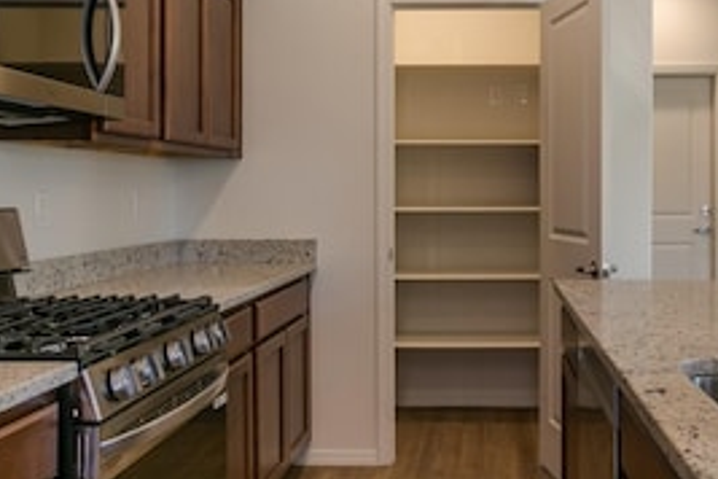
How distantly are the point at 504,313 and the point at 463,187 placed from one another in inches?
29.6

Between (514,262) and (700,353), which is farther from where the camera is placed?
(514,262)

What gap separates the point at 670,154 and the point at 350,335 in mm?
2879

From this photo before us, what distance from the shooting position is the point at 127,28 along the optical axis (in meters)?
2.53

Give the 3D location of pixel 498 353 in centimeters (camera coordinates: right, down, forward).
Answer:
(80, 63, 450)

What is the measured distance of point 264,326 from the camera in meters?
2.91

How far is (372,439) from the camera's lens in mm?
3619

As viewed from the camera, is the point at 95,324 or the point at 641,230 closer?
the point at 95,324

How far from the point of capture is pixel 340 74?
357 cm

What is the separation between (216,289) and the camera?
8.85 ft

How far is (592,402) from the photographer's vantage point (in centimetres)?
169

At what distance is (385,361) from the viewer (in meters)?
3.59

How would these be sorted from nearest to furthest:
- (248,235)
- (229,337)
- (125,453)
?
(125,453) < (229,337) < (248,235)

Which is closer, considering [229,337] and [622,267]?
[229,337]

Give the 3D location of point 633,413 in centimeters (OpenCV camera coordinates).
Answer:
(44, 28, 126)

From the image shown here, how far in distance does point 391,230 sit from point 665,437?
2685mm

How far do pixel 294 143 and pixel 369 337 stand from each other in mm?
910

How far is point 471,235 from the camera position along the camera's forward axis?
4.59 m

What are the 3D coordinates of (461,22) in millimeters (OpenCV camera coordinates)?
(584, -1213, 4452)

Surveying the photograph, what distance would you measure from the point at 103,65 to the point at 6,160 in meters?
0.58

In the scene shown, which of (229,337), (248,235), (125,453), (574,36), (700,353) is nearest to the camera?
(700,353)

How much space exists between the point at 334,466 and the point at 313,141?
1413mm

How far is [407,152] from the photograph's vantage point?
462cm
